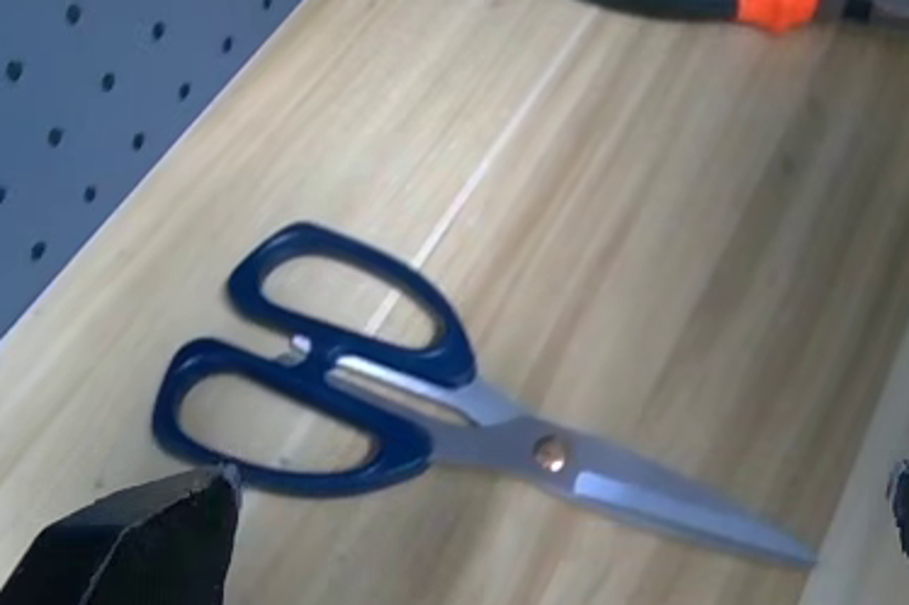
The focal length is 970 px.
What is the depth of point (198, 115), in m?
0.324
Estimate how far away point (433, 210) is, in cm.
30.6
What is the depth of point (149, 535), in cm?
8.1
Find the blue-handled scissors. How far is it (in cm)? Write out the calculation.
Location: (336, 363)
Edge pixels: (289, 357), (812, 559)
Size in the image = √((812 - 289)² + (559 - 357)²) = 561 px
True size ≈ 15.1 cm
Distance = focal length · true size / size in the image = 970 · 15.1 / 561 = 26.1 cm
